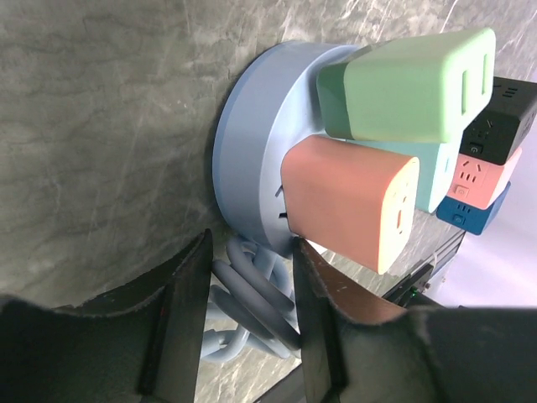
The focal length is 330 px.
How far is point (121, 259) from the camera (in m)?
0.13
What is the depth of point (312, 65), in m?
0.12
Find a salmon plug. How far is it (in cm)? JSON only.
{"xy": [348, 197], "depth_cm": 11.0}
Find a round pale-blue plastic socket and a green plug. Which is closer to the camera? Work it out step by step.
Round pale-blue plastic socket: at (252, 160), depth: about 12.3 cm
Green plug: at (403, 83), depth: about 9.5 cm
Comparison: 9.5 < 12.3
Answer: green plug
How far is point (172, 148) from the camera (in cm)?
12.8
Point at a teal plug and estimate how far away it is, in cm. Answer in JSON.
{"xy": [430, 176], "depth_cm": 13.3}
